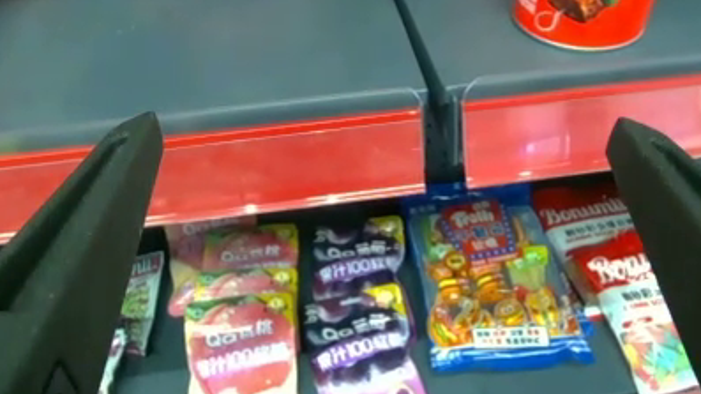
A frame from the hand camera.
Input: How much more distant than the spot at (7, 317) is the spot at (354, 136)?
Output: 17.5 cm
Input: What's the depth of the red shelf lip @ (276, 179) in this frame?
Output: 25.4 cm
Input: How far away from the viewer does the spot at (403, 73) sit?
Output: 26.2 cm
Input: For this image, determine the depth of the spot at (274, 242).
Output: 70.7 cm
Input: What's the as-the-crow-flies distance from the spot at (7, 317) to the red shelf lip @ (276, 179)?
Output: 18.2 cm
